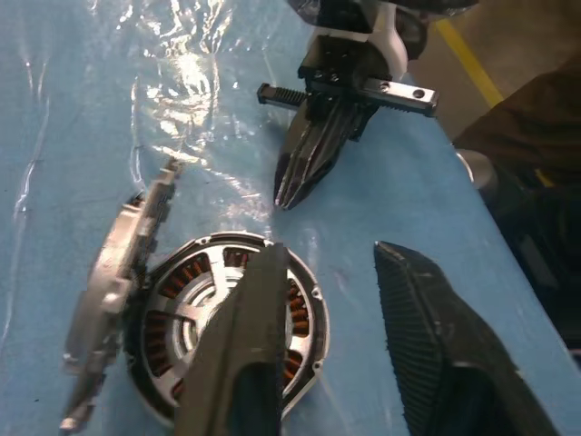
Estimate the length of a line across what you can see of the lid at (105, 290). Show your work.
True size ≈ 1.2 cm
Edges: (87, 284), (127, 298)
Size in the image = sqrt((127 - 87)^2 + (298 - 284)^2) = 42 px
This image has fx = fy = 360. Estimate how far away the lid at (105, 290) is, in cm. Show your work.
Distance = focal length * true size / size in the image = 360 * 1.2 / 42 = 10.3 cm
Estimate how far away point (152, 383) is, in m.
0.143
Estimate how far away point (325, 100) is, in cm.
20.7
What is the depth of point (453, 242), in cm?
25.3
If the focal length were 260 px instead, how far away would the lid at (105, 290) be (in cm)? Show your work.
Distance = focal length * true size / size in the image = 260 * 1.2 / 42 = 7.4 cm
